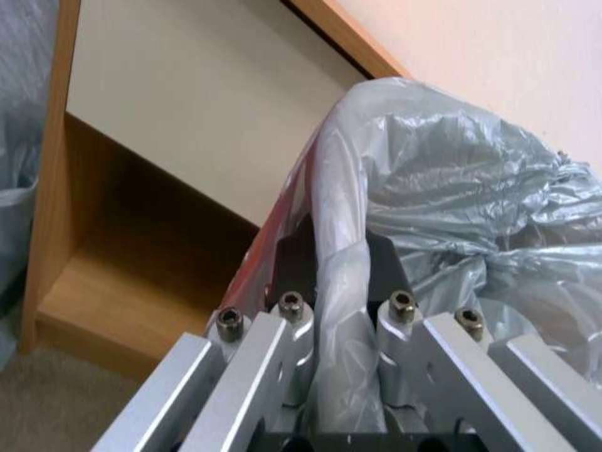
The actual distance between the spot at (148, 21) and the spot at (475, 400) is close to 260 mm.
In camera coordinates, the spot at (495, 80) has a depth of 584 mm.
Behind the spot at (148, 21), at a greater camera distance, sits the spot at (64, 263), by 164 mm.
The nearer to the camera, of the spot at (76, 101) and the spot at (12, 259), is the spot at (76, 101).
